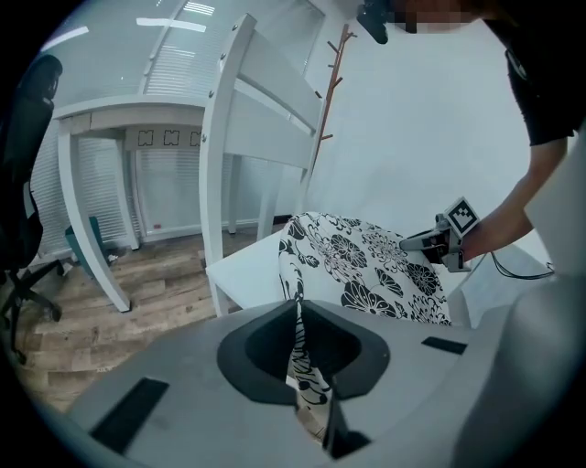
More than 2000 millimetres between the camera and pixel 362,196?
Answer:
Nope.
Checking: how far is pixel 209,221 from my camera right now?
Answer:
19.7 centimetres.
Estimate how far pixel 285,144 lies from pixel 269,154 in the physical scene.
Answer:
5.7 centimetres.
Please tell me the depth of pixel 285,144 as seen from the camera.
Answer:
27.4 centimetres.
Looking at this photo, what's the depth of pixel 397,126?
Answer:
63.9 centimetres.
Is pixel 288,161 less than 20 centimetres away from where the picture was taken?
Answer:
Nope.
